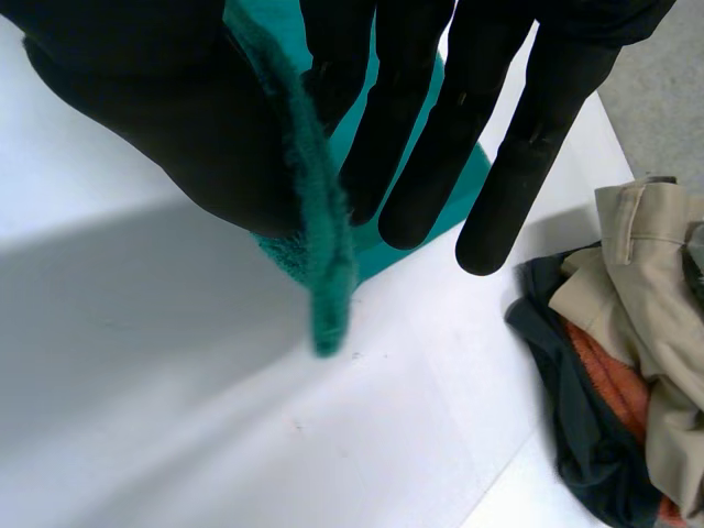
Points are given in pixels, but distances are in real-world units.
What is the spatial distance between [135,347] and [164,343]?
0.013m

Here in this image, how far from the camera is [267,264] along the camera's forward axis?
0.809 feet

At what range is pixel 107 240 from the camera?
0.662ft

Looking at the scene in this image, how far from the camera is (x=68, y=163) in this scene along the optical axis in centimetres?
20.1

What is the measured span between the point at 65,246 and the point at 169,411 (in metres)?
0.088

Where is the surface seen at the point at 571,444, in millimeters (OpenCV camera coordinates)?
(172, 142, 330)

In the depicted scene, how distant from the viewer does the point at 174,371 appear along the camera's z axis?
0.668 feet

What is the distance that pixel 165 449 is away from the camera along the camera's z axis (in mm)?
193

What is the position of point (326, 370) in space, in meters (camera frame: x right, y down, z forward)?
(-0.013, 0.064, 0.252)

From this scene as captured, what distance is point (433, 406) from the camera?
0.960 ft

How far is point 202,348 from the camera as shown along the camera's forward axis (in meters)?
0.215

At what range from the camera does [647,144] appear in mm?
620

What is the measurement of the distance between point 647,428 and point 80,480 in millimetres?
360

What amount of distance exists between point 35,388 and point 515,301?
339mm

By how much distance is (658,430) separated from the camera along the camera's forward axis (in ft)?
1.005

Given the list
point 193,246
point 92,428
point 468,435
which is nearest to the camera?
point 92,428

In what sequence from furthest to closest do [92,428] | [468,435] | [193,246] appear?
[468,435]
[193,246]
[92,428]

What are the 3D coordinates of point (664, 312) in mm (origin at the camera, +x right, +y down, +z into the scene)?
(202, 34, 274)

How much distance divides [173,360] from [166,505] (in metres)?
0.063

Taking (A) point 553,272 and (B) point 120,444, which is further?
(A) point 553,272

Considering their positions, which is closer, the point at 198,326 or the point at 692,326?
the point at 198,326

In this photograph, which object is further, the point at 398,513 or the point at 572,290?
the point at 572,290

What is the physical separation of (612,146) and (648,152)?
55 millimetres
